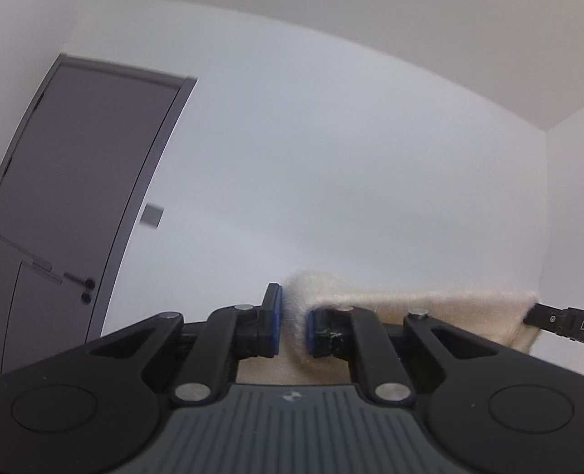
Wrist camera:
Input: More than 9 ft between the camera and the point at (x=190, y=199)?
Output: no
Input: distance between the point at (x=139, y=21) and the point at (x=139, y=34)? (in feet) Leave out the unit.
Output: 0.4
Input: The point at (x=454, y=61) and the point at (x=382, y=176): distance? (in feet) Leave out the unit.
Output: 2.5
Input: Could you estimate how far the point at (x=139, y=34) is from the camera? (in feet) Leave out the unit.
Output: 5.0
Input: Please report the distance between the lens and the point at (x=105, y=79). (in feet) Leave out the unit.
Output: 4.9
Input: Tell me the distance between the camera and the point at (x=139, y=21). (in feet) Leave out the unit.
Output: 5.0
